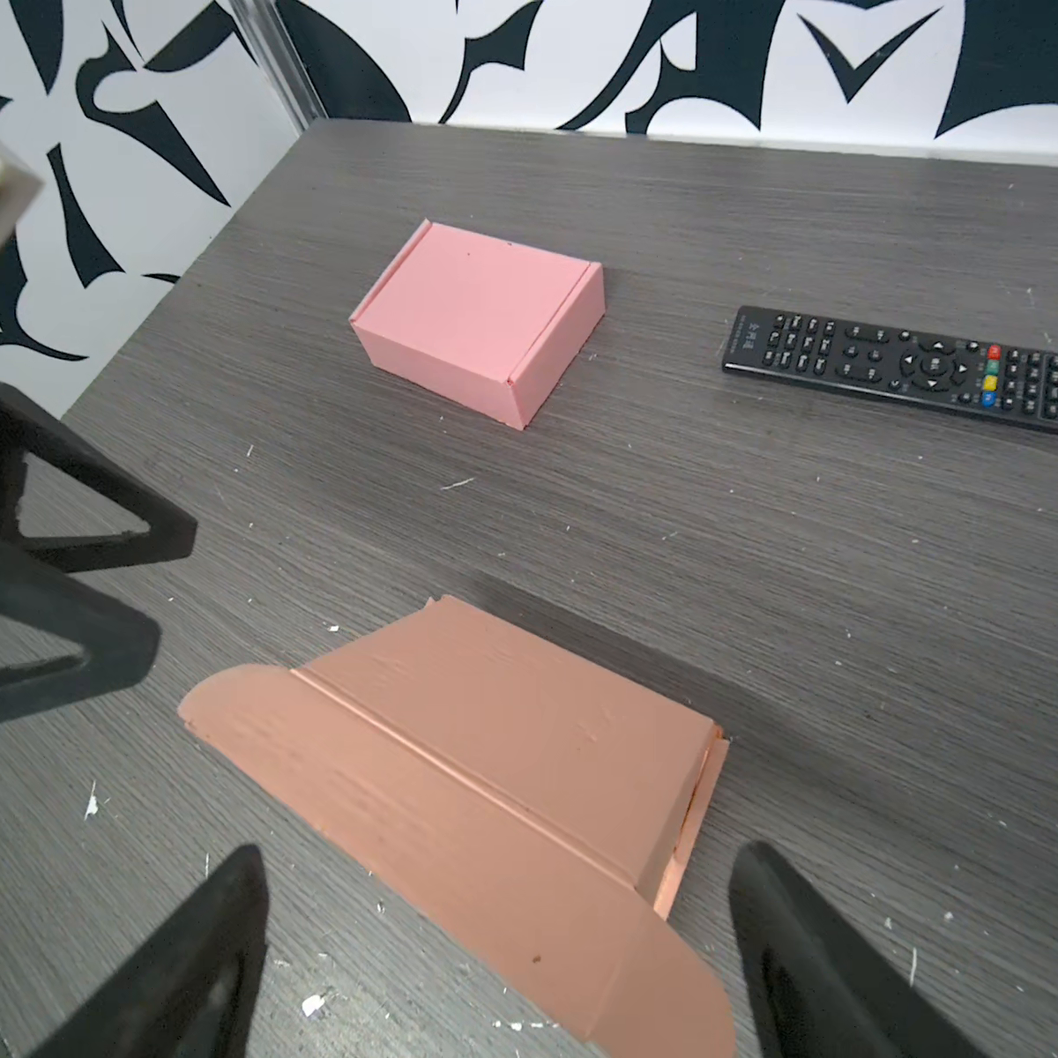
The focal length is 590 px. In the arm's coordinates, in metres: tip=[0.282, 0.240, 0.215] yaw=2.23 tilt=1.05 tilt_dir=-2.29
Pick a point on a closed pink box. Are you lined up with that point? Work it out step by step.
Closed pink box: at (481, 319)
Going straight down, the gripper lands at: (589, 890)
Offset right in the image ≈ -0.060 m
Offset up in the image ≈ 0.314 m
Image right, in the arm's axes = (cos(yaw), sin(yaw)) = (cos(2.23), sin(2.23)) = (-0.612, 0.790)
Image up, in the arm's axes = (-sin(yaw), cos(yaw)) = (-0.790, -0.612)
Move = offset right * image right + offset up * image up = -0.060 * (-0.612, 0.790) + 0.314 * (-0.790, -0.612) = (-0.211, -0.240) m
Target = tip + move = (0.282, 0.240) + (-0.211, -0.240) = (0.071, 0.000) m
Distance to move = sqrt((-0.211)^2 + (-0.240)^2) = 0.320 m
Lined up (within 0.02 m)? 0.320 >= 0.02, so no
